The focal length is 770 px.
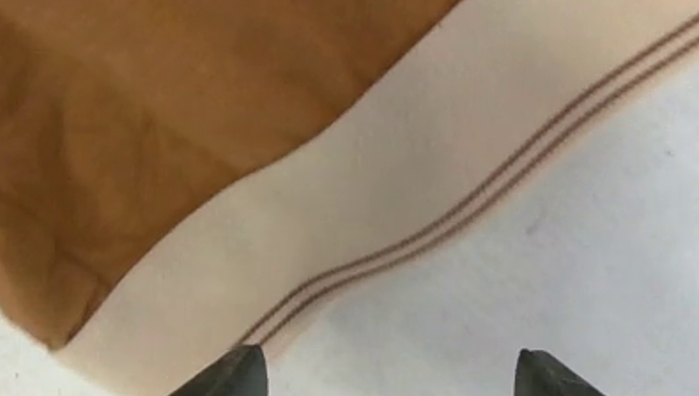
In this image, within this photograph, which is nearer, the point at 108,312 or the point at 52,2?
the point at 52,2

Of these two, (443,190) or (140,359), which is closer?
(443,190)

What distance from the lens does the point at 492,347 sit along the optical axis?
18.3 cm

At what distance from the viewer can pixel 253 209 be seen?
6.23 inches

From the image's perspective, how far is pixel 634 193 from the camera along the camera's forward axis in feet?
0.540

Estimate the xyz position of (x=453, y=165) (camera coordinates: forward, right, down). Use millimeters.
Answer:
(149, 20, -6)

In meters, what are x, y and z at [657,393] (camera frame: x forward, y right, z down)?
(0.190, 0.080, 0.051)

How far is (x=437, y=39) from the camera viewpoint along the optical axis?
14.1 cm

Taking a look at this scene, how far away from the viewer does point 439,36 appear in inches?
5.56

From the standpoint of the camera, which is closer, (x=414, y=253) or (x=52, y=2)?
(x=52, y=2)

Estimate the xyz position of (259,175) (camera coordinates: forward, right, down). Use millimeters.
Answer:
(156, -18, -4)

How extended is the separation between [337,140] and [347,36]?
0.020 meters

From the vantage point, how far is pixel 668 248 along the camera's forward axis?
0.560 ft

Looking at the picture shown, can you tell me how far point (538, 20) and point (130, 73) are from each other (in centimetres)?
7.5

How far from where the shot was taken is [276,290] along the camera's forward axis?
0.540 ft

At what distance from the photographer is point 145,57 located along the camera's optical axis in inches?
5.72

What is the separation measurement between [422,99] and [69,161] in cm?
6.9

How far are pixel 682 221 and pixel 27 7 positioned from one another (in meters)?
0.139

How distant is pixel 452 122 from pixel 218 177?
0.048 m

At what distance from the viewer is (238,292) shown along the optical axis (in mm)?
165

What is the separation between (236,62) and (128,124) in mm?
25
